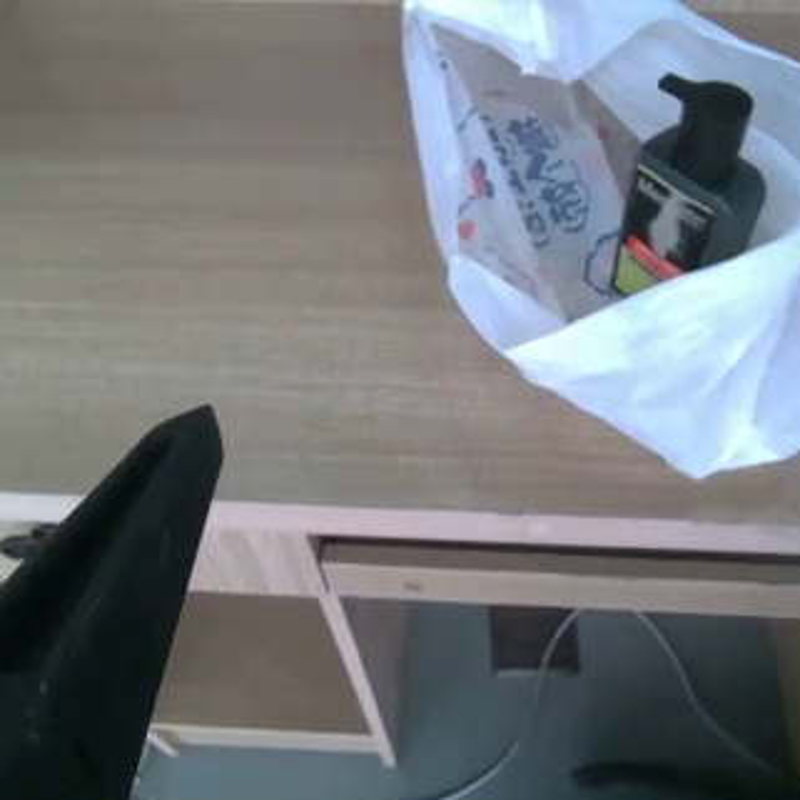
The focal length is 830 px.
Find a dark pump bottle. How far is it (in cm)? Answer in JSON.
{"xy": [699, 190], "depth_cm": 38.0}
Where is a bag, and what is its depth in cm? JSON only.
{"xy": [704, 362], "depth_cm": 34.5}
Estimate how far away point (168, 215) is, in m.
0.512
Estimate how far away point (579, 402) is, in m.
0.358
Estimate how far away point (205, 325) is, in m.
0.461
